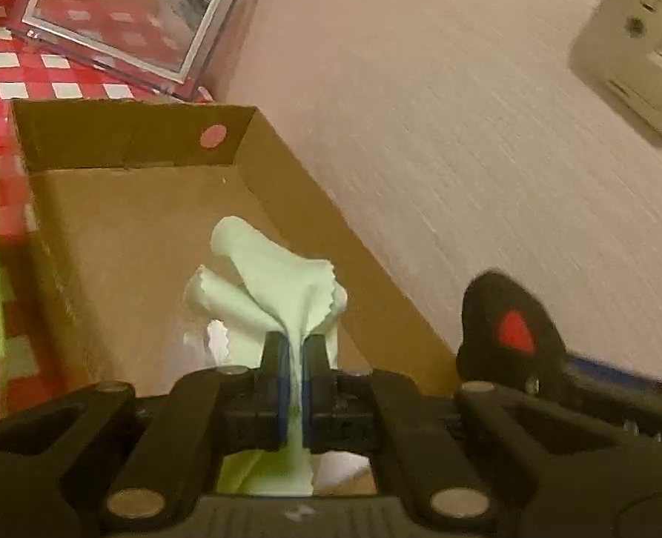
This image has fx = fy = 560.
Give me the direct distance from the crumpled light green cloth at pixel 270,291 to the open cardboard box at pixel 136,143. In meters, please. Answer in JSON.
=> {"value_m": 0.308}
From the viewpoint of this shot, is the open cardboard box at pixel 136,143 under 0.2 m away? Answer in JSON.
=> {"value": false}
Find the depth of the crumpled light green cloth at pixel 270,291. In meters, please. Answer in JSON.
=> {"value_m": 0.159}
Compare the point at 352,24 with the point at 139,391: which one is closer to the camera? Answer in JSON.
=> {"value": "point at 139,391"}
For my depth test, please say which of the point at 329,253 and the point at 101,250 is the farther object. Answer in JSON.
=> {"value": "point at 329,253"}
The point at 109,360 vs the point at 126,64: is the first one farther from the camera? Answer in JSON.
=> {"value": false}
What's the camera's distance to the point at 182,412? In meters, please. Answer in JSON.
=> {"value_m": 0.084}
